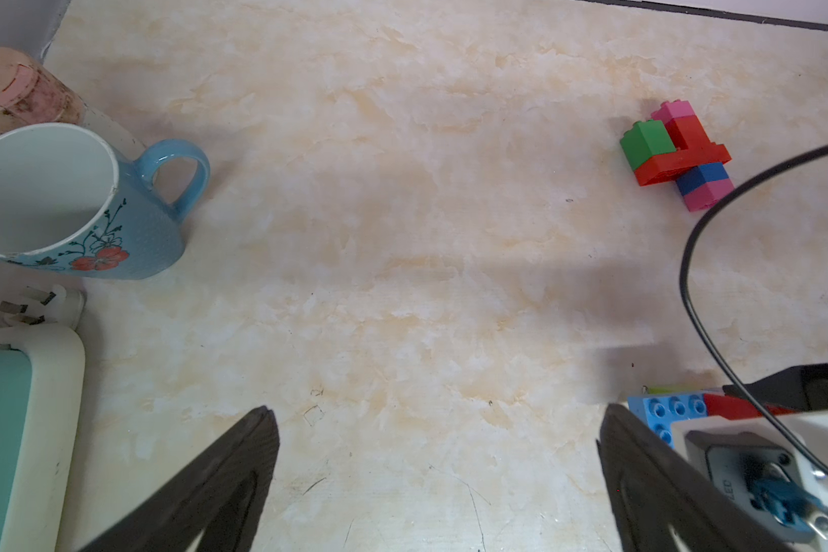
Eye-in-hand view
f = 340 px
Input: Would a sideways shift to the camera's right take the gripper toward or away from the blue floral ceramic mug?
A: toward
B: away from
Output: B: away from
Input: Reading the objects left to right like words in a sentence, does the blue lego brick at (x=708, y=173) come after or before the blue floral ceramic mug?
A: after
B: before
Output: A: after
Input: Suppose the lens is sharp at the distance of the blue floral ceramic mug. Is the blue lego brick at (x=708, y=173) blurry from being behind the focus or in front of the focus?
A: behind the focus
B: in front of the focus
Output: A: behind the focus
